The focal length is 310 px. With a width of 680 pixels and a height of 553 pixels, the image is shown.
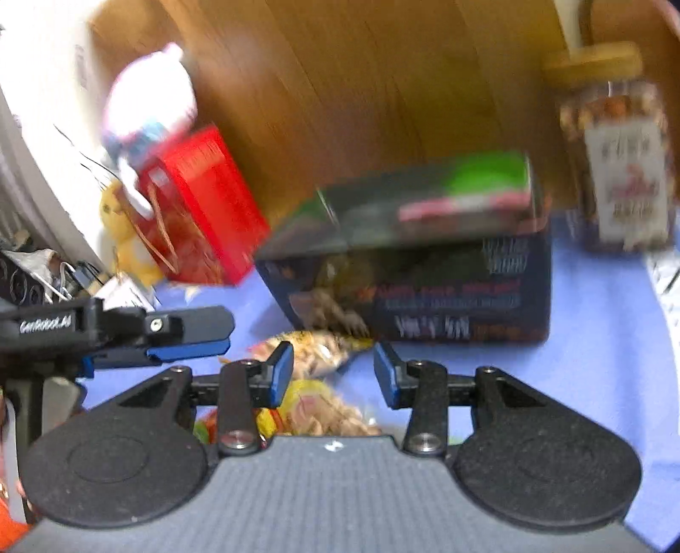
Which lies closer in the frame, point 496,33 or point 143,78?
point 496,33

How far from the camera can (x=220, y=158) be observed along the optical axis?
0.37 m

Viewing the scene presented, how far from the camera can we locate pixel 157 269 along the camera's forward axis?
0.50 metres

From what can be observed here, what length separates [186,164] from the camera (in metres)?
0.33

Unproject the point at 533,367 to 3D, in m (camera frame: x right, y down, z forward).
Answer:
(0.118, 0.056, 0.152)

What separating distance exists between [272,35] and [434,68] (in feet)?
0.58

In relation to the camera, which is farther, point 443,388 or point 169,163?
point 169,163

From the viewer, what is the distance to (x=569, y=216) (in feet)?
0.78

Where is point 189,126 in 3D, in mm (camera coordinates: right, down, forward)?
(-187, -192, 355)

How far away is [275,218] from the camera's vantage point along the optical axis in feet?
1.48

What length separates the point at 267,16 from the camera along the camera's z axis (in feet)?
0.82

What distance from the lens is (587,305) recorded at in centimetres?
16.0

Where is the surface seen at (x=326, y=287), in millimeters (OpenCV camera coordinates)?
(-3, 10, 199)

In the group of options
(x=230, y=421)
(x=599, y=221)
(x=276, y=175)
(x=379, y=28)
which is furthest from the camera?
(x=276, y=175)

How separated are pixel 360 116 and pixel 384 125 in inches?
1.11

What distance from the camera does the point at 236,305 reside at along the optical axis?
0.35 m

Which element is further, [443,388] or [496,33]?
[496,33]

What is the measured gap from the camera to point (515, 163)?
19.3 cm

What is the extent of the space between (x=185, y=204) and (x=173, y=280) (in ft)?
0.63

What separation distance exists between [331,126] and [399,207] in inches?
7.04

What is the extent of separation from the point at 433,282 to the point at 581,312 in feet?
0.37

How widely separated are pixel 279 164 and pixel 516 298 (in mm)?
342

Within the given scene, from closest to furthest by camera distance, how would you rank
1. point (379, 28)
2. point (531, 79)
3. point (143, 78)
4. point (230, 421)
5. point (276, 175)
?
1. point (230, 421)
2. point (531, 79)
3. point (379, 28)
4. point (143, 78)
5. point (276, 175)
